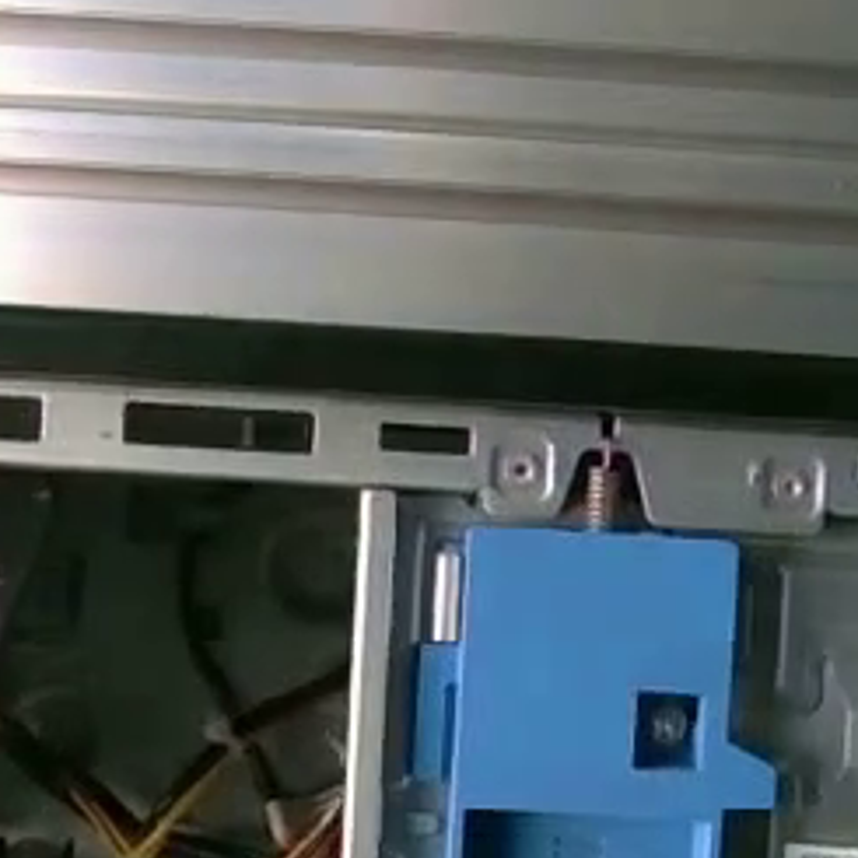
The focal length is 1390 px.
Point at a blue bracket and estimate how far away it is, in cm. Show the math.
Position in the image: (576, 716)
Endpoints: (411, 766), (772, 766)
Span in pixels = 772 - 411 = 361 px
Real span ~ 5.1 cm
Distance from the camera = focal length * real span / span in pixels = 1390 * 5.1 / 361 = 19.6 cm
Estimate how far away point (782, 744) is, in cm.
20.4
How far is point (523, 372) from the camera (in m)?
0.19
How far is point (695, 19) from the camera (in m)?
0.37
